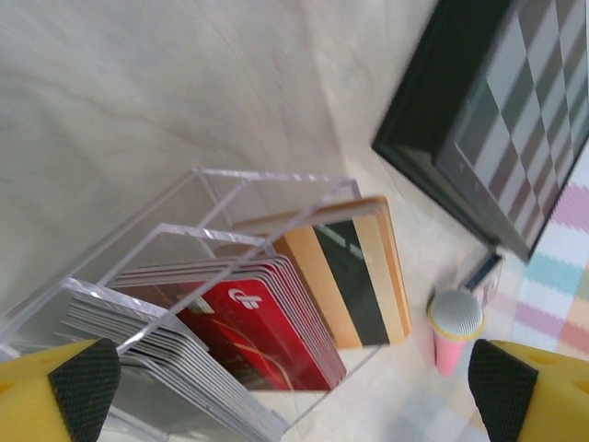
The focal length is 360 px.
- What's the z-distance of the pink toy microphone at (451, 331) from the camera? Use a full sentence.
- The pink toy microphone at (451, 331) sits 35 cm from the camera.
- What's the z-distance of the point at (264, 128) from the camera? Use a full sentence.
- The point at (264, 128) sits 16 cm from the camera.
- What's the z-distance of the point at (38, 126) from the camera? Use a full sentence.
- The point at (38, 126) sits 11 cm from the camera.
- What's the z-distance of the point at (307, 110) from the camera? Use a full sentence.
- The point at (307, 110) sits 17 cm from the camera.
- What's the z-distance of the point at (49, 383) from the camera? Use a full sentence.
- The point at (49, 383) sits 7 cm from the camera.
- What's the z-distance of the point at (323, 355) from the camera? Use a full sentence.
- The point at (323, 355) sits 13 cm from the camera.
